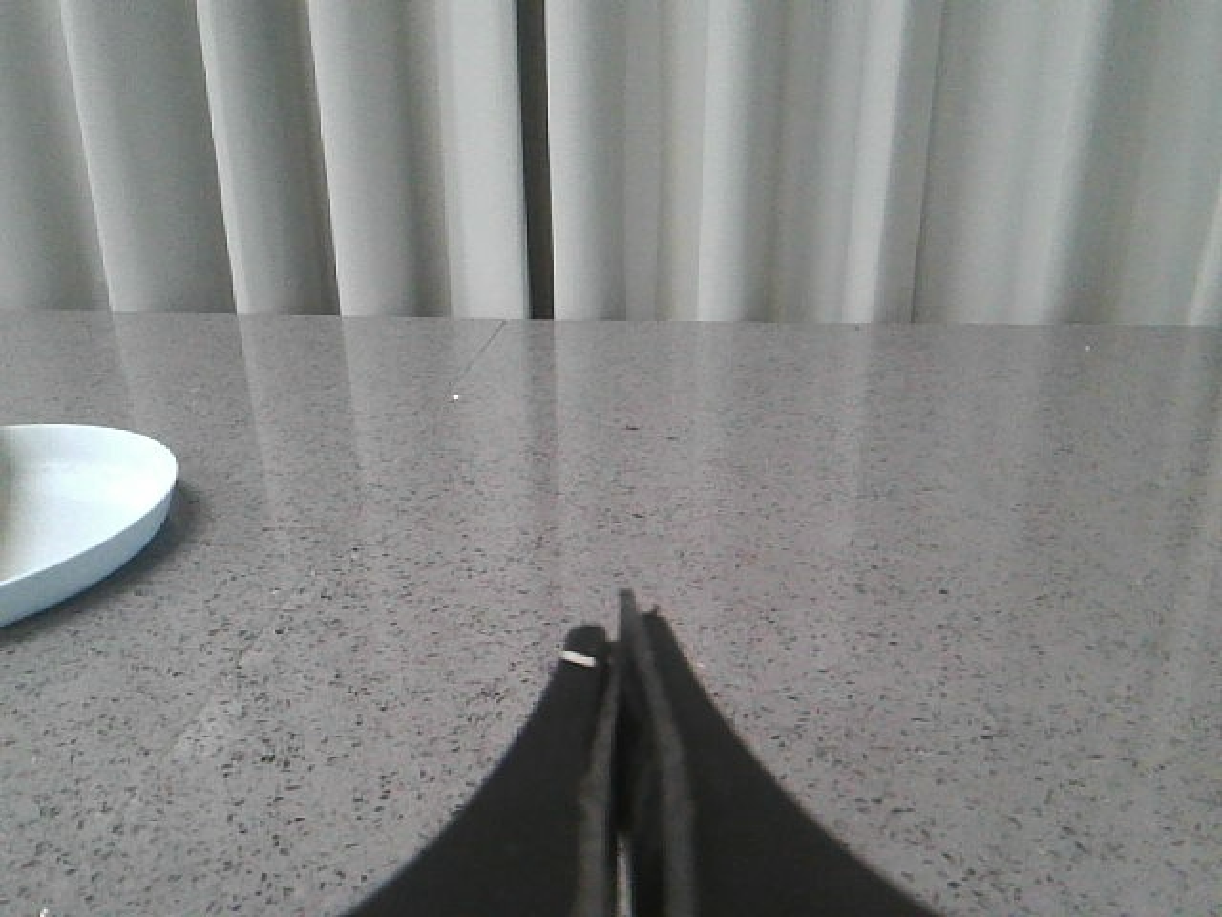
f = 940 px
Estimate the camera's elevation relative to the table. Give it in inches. approximately 6.9 inches
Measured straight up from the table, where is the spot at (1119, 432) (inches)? approximately 0.0 inches
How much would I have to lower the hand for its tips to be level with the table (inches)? approximately 4.1 inches
